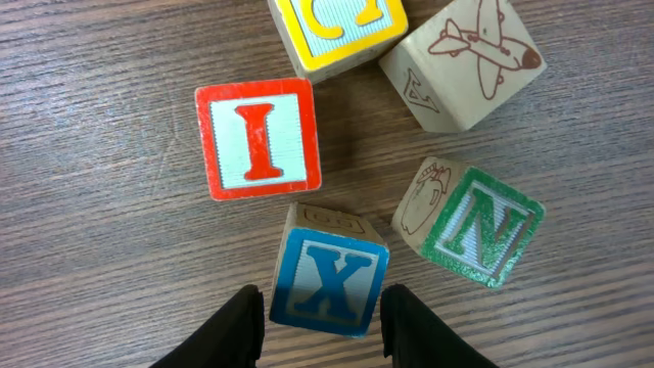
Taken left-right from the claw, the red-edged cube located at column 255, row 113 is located 17 millimetres left.
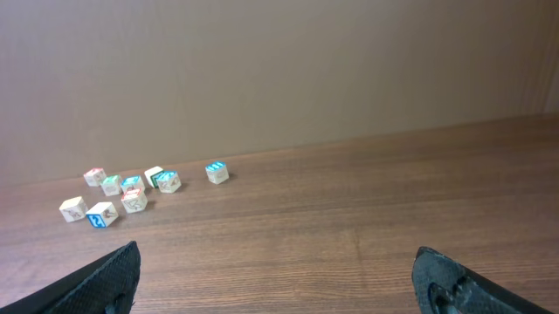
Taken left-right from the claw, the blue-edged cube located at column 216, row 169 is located 116 millimetres left.
